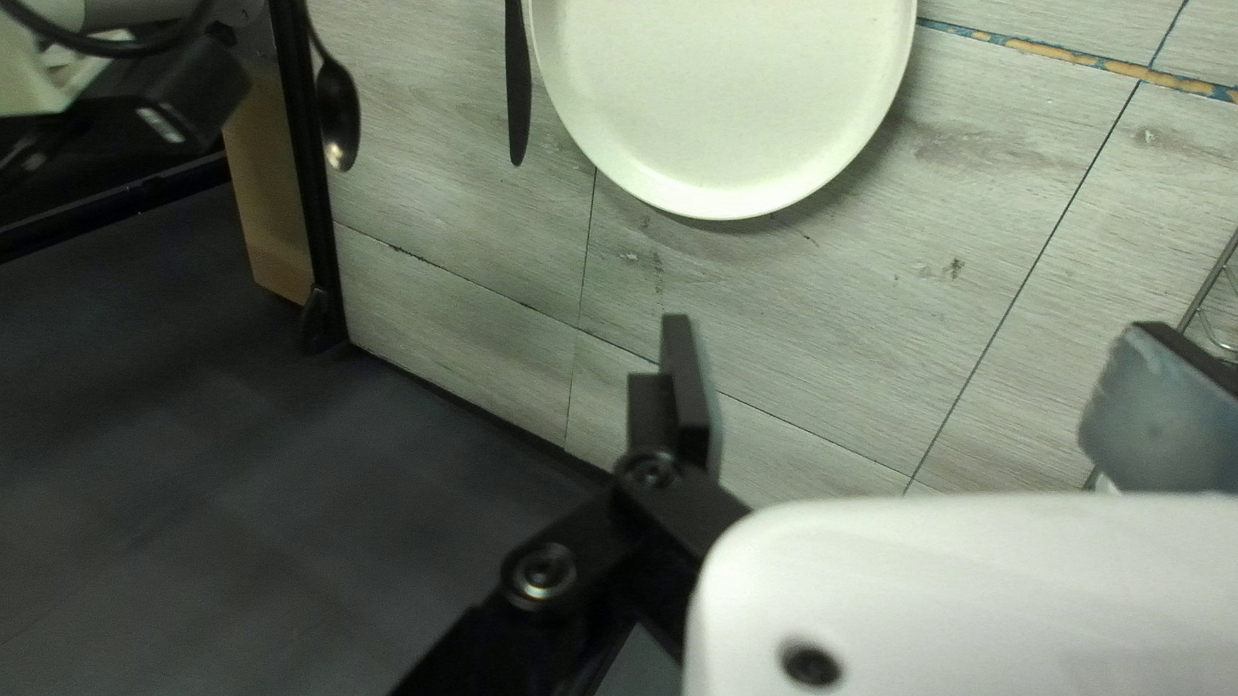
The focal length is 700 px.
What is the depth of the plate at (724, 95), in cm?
48.6
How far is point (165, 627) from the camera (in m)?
0.603
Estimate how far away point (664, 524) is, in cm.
9.7
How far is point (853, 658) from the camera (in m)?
0.066
